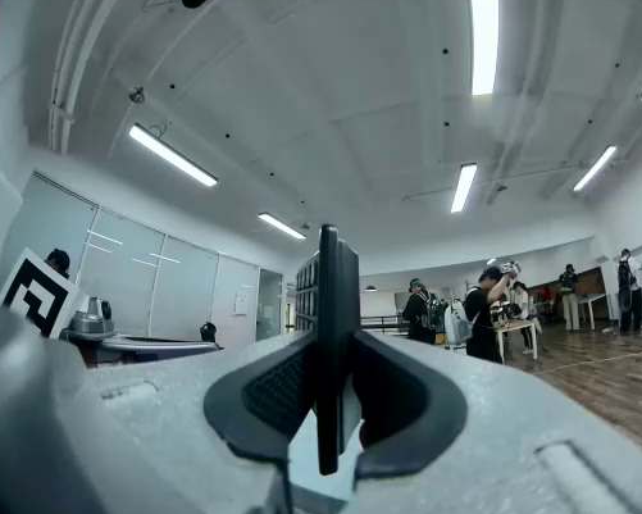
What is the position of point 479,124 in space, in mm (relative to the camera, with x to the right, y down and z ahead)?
(2136, -1747, 1729)

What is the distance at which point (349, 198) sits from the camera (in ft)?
12.58

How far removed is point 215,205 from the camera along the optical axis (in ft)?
11.21

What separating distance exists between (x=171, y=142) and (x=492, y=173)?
555.6 cm

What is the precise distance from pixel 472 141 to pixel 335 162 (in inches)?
85.92

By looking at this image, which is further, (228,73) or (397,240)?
(397,240)

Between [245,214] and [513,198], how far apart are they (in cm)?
591.6

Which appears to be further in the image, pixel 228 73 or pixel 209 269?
pixel 209 269

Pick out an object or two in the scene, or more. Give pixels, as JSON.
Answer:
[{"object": "calculator", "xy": [331, 287]}]

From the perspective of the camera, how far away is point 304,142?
250.6cm

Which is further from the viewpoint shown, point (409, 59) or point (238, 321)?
point (238, 321)

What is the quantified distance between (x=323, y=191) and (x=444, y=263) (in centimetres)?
289.2

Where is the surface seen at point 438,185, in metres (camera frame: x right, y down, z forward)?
(2.259, -1.348, 3.129)

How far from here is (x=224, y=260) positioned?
3.53 metres

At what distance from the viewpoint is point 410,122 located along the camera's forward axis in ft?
6.54

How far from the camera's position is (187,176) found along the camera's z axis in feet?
9.28

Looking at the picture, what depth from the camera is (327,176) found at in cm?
321.3

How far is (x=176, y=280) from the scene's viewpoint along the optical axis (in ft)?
8.89
